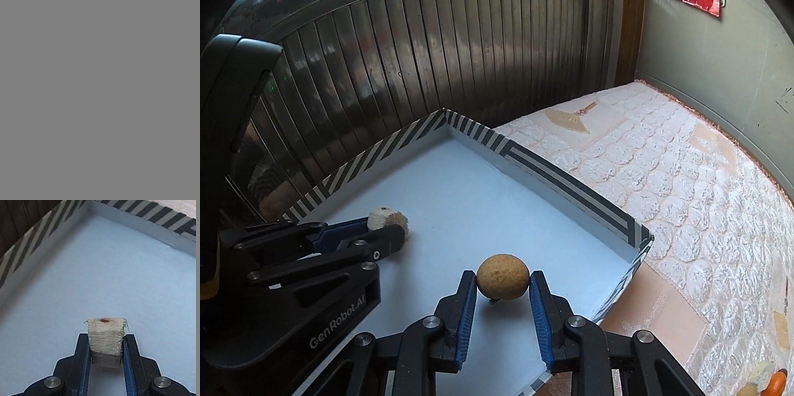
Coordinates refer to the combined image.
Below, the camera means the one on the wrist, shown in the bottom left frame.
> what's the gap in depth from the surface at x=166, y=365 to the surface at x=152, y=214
0.036 metres
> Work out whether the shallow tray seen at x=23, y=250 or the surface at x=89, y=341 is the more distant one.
the shallow tray seen at x=23, y=250
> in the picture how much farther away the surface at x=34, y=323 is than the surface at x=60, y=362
0.050 metres
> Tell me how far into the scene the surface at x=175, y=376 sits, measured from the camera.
0.128 metres
